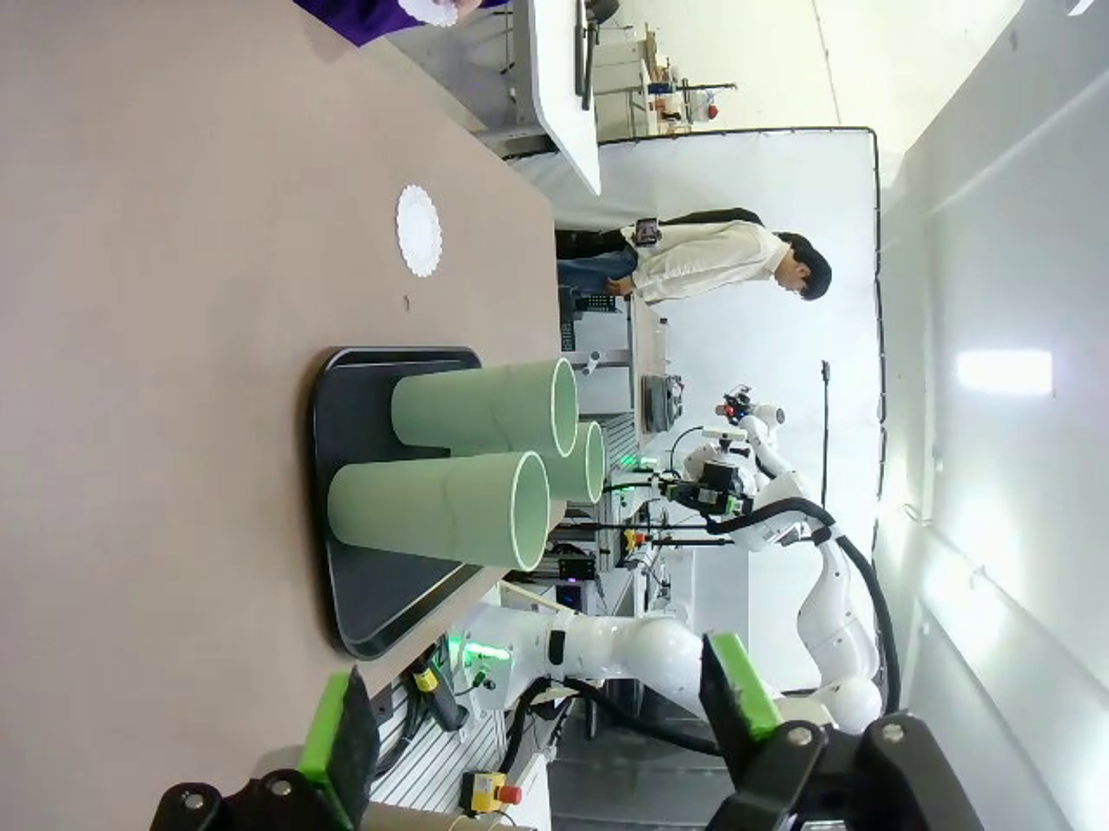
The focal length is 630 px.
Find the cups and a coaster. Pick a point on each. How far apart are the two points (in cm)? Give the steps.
Cups: pixel (442, 506), depth ≈ 42.0 cm
Coaster: pixel (420, 231), depth ≈ 64.0 cm
Offset in the image plane ≈ 27.1 cm
Depth offset = 64.0 - 42.0 = 22.0 cm
Distance = sqrt(offset in the image plane^2 + depth offset^2) = sqrt(27.1^2 + 22.0^2) = 34.9 cm
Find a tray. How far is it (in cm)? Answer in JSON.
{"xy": [373, 613], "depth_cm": 53.9}
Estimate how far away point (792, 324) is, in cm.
329.0
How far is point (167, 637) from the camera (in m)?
0.30
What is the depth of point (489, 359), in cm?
86.0
